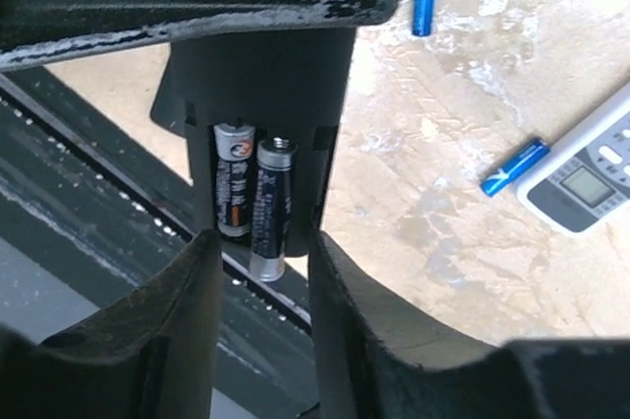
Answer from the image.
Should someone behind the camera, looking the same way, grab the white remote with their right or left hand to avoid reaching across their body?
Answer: Right.
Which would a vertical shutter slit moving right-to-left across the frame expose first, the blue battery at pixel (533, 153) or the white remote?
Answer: The white remote.
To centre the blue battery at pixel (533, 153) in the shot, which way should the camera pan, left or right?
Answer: Right.
